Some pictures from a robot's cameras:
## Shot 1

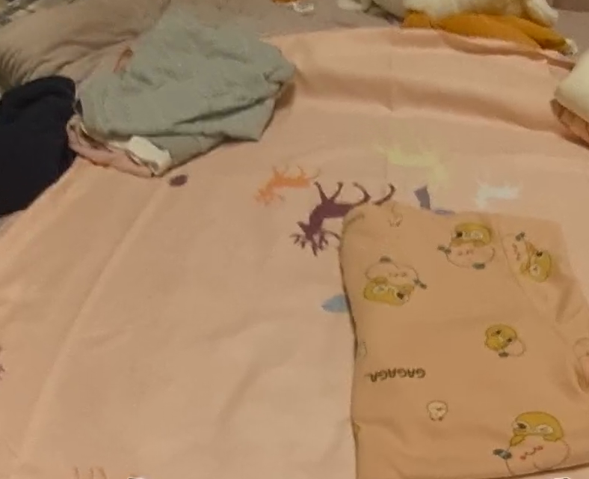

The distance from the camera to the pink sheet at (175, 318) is 34.4 cm.
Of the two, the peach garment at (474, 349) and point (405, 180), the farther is point (405, 180).
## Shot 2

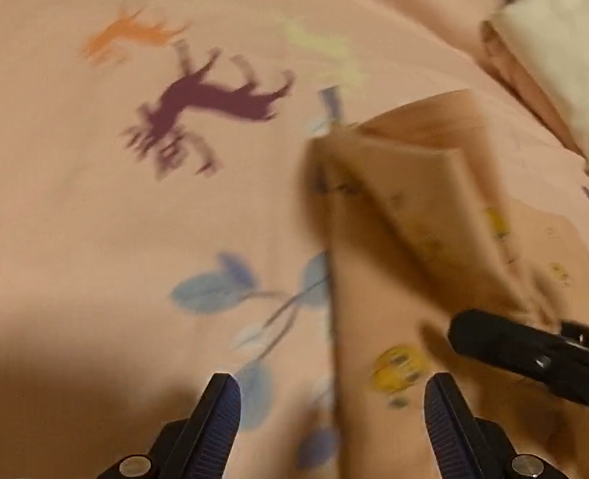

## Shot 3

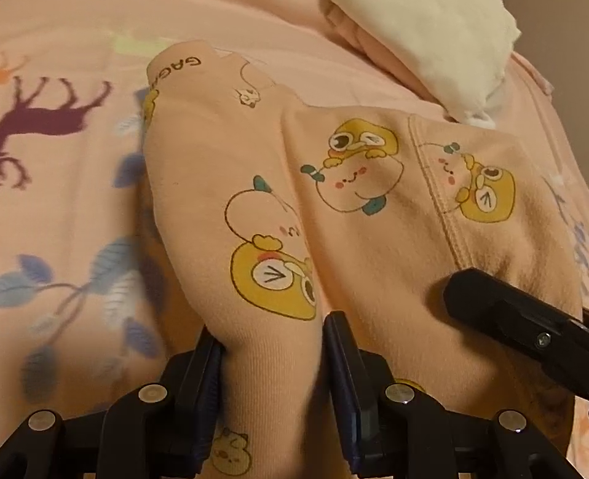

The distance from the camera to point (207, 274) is 10.7 cm.
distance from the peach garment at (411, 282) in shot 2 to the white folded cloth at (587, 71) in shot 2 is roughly 43.0 cm
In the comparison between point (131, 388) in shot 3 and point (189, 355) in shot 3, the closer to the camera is point (189, 355) in shot 3.
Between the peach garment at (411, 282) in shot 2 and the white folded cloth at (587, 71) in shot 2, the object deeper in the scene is the white folded cloth.
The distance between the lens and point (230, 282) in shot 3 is 10.7 cm.
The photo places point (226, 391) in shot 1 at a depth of 28.7 cm.
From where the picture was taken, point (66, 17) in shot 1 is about 73.5 cm away.
